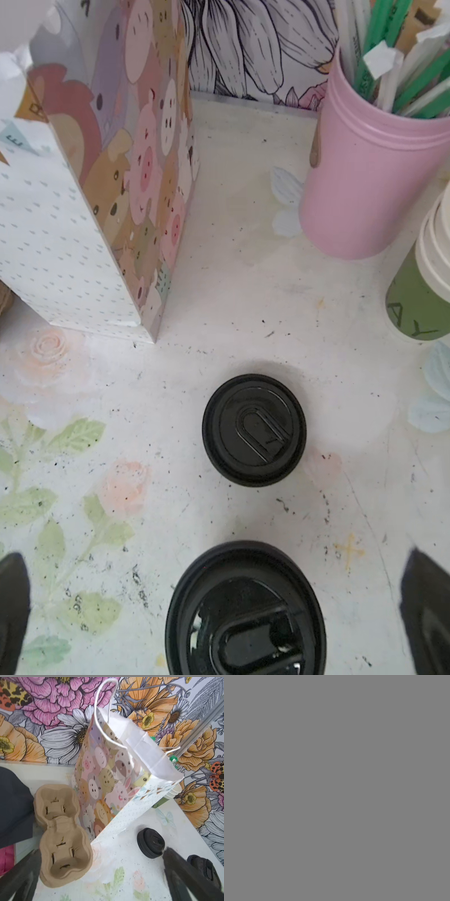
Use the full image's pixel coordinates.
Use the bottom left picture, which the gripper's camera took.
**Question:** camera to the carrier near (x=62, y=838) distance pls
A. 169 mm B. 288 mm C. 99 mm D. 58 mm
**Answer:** B.

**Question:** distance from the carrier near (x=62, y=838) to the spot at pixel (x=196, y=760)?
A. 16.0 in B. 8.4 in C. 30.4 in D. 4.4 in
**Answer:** C.

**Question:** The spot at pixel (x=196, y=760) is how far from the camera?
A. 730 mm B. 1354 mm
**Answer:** A.

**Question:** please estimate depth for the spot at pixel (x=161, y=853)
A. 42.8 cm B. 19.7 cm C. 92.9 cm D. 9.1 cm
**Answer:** A.

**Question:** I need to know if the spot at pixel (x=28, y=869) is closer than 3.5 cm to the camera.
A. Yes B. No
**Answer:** B.

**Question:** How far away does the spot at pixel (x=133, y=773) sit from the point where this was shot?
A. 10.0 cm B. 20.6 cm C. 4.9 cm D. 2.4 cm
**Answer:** B.

